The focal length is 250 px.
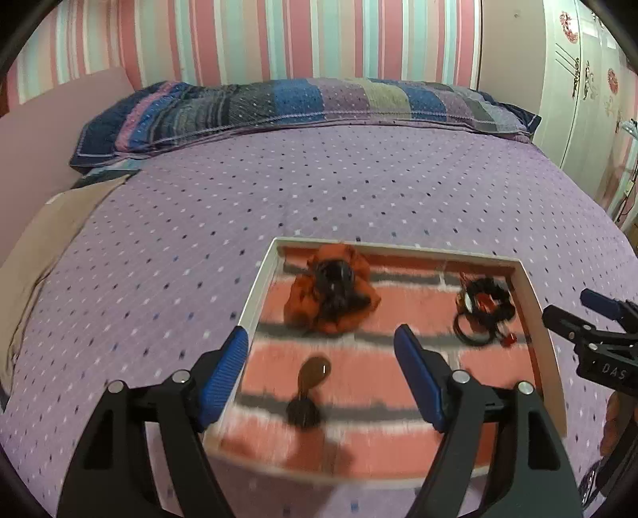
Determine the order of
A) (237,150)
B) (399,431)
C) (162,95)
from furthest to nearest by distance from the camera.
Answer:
(162,95)
(237,150)
(399,431)

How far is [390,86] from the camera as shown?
2.450ft

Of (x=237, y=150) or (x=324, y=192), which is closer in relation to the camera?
(x=324, y=192)

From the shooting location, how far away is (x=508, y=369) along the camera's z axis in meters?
0.186

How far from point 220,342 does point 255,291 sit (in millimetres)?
66

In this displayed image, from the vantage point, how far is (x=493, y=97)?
988mm

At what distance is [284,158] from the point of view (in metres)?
0.542

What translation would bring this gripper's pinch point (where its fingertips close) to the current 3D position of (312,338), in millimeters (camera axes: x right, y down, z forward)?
(-7, 41, 103)

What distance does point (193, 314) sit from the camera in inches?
10.07

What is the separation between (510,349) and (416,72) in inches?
62.35

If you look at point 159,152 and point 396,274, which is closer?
point 396,274

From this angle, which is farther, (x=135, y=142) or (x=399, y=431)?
(x=135, y=142)

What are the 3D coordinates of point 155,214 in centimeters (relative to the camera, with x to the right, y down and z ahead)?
(-32.8, -9.5, 40.7)

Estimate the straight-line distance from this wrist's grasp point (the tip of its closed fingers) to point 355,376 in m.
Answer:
0.106

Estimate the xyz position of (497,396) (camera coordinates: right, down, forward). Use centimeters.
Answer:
(6.4, 4.8, 6.1)

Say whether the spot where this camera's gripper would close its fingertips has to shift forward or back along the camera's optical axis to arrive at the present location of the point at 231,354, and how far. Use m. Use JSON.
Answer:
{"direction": "back", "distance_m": 0.035}

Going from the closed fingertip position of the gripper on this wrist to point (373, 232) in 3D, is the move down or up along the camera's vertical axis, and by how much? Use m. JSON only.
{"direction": "up", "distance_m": 0.076}

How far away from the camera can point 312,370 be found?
0.204 meters

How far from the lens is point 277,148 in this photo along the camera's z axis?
596mm

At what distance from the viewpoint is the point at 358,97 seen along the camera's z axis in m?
0.715

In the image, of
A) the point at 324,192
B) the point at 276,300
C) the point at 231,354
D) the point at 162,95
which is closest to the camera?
the point at 231,354

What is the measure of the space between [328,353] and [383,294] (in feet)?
0.302

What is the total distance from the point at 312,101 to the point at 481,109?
81.0cm

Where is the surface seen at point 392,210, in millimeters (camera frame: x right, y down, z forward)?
(117, -80, 373)

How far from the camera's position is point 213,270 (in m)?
0.304

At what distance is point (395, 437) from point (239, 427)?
0.437 ft

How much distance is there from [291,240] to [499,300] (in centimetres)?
25.8
